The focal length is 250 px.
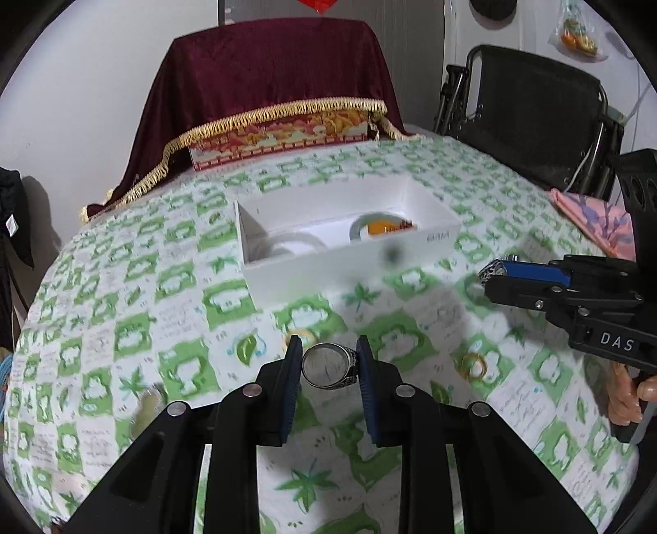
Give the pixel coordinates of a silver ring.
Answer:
[328, 365]

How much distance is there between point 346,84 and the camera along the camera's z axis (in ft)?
1.357

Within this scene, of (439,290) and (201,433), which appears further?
(439,290)

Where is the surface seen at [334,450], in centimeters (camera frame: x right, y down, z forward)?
(0.3, 9.3, 11.4)

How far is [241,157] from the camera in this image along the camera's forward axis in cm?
46.8

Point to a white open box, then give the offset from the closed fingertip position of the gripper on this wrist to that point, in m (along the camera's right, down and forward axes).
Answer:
[349, 263], offset (0.015, -0.046, 0.053)

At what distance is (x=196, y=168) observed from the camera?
0.446 meters

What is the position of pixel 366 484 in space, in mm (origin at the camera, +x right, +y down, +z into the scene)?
(20, 107, 98)

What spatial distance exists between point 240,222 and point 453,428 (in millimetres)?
201

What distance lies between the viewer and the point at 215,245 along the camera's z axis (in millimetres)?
237

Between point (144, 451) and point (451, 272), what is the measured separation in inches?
9.49

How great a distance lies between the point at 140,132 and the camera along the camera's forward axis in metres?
0.320

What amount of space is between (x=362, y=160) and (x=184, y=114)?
0.361m

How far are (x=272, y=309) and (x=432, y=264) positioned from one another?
148mm

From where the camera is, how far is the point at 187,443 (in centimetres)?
5.5

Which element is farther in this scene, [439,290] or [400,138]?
[400,138]

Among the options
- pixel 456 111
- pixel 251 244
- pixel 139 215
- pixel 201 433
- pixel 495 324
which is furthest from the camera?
pixel 456 111

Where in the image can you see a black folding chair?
(534, 110)

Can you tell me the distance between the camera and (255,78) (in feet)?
1.156

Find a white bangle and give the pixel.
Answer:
[294,246]

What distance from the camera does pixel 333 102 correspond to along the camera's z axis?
0.435m
